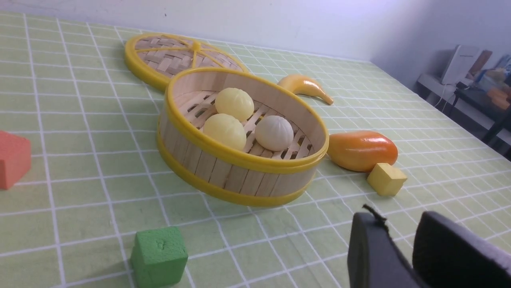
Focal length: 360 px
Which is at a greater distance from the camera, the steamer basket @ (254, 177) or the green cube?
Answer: the steamer basket
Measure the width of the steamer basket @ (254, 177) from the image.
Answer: 18.8 centimeters
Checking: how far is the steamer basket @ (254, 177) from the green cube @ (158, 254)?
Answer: 13.8 centimeters
